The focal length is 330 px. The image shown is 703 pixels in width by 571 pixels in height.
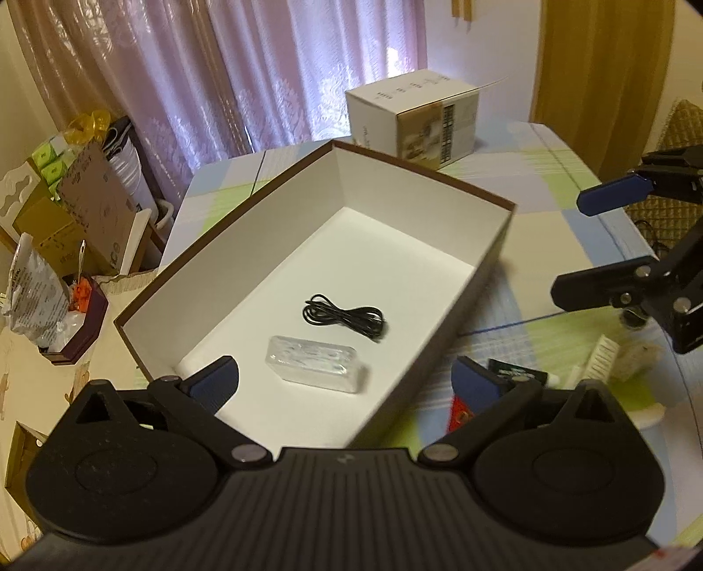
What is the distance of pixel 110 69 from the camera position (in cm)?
92.9

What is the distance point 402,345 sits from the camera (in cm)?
34.3

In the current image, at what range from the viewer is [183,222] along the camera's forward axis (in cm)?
52.6

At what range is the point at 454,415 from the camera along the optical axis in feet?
0.91

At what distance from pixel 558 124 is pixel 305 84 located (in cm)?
105.0

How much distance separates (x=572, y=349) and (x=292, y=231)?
1.243 ft

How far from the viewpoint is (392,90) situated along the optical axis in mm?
452

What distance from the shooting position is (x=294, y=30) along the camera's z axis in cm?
102.4

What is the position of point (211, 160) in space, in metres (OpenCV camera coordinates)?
(-0.653, -0.574, 1.415)

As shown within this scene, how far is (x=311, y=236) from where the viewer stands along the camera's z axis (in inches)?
17.96

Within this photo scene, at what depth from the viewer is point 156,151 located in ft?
4.33

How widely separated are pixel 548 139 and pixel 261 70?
113.4 centimetres

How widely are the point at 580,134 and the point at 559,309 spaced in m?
0.60

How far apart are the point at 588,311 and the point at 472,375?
340 millimetres

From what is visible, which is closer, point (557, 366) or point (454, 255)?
point (557, 366)

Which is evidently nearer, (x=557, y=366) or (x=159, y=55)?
(x=557, y=366)

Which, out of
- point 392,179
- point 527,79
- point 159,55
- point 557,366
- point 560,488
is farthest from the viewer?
point 159,55

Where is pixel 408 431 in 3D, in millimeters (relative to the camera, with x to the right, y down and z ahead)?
(60, 148, 287)

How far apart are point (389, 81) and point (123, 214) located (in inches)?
44.76

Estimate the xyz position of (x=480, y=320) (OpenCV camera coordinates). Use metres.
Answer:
(0.152, 0.048, 0.349)

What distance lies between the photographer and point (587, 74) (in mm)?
486

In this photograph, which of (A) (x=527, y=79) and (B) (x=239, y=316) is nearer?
(B) (x=239, y=316)

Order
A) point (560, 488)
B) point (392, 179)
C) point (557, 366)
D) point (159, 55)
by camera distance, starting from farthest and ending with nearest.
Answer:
point (159, 55) > point (392, 179) > point (557, 366) > point (560, 488)
